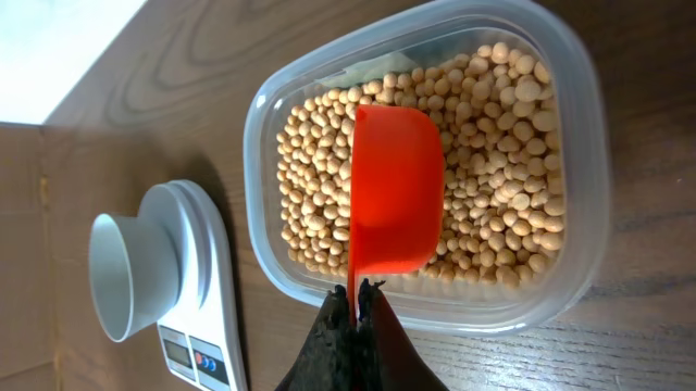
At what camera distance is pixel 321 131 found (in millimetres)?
186

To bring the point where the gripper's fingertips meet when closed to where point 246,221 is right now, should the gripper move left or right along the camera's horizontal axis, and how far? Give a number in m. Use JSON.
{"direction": "left", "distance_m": 0.091}

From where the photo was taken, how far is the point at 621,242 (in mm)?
149

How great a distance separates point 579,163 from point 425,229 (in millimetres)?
47

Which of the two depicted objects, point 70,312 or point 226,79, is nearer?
point 226,79

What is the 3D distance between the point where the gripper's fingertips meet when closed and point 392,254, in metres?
0.023

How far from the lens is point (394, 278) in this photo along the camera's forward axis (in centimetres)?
15.7

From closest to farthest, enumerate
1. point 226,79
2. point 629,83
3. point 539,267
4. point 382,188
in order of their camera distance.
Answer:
point 382,188 → point 539,267 → point 629,83 → point 226,79

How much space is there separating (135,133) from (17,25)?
21.0 centimetres

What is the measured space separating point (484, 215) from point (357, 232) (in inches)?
2.89

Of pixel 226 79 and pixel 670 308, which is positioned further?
pixel 226 79

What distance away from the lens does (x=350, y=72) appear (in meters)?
0.162

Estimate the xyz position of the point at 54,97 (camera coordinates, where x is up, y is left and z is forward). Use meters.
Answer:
(0.203, 0.608, 0.733)

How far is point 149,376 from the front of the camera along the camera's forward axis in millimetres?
505

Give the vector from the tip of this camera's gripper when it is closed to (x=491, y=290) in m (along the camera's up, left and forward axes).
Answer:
(-0.001, -0.054, 0.035)

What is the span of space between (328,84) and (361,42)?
0.035 m

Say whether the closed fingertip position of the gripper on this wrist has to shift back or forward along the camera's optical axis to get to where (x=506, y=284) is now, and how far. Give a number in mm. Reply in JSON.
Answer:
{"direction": "forward", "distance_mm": 32}

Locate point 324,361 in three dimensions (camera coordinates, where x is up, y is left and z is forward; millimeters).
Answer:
(-30, 4, 62)

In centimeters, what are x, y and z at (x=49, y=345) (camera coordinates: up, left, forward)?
(-38.9, 75.2, 89.1)

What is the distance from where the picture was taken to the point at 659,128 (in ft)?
0.457

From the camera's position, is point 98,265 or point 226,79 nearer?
point 226,79

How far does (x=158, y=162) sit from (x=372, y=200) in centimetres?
42.8

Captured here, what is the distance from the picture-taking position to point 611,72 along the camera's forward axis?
0.148m

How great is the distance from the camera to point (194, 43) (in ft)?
1.221

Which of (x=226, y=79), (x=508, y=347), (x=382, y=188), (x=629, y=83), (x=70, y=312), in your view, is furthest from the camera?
(x=70, y=312)

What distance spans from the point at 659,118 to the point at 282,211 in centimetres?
17.6

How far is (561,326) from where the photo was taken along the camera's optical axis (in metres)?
0.165
